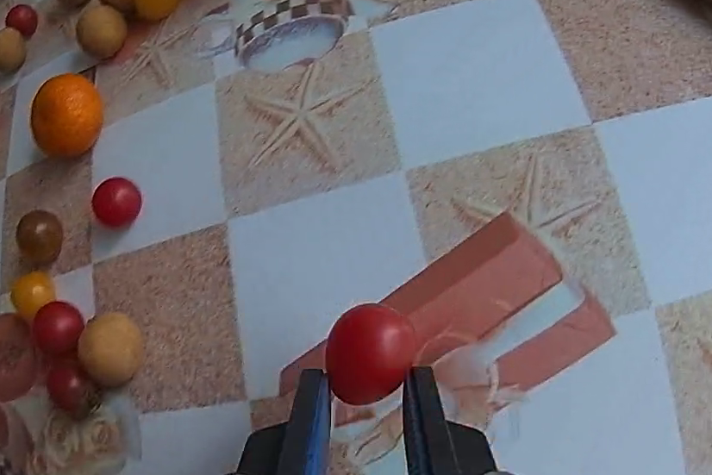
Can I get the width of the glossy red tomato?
about 2.0 cm
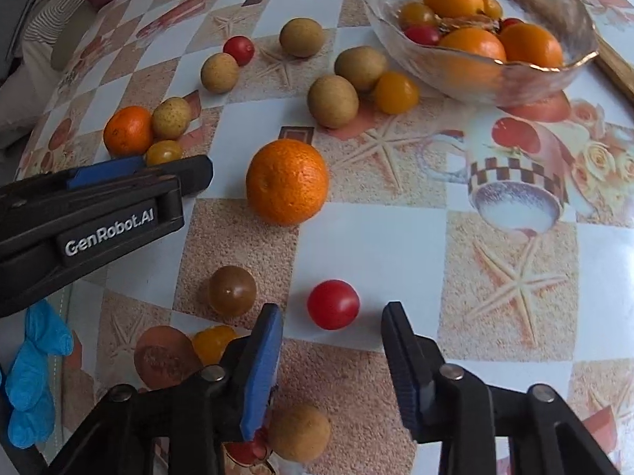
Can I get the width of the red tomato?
about 2.0 cm
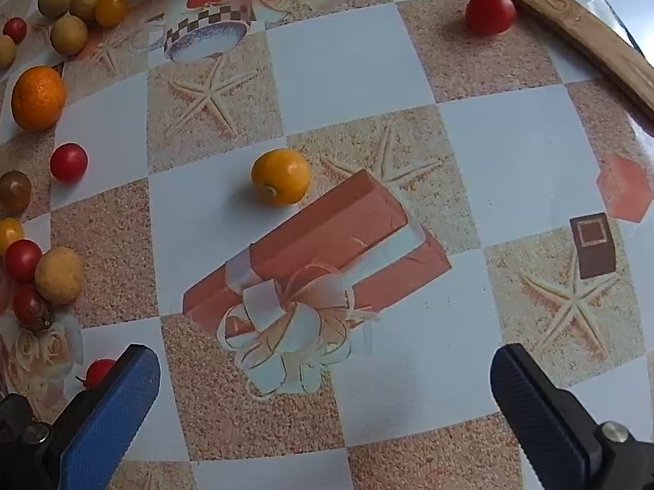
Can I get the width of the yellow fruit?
about 2.2 cm
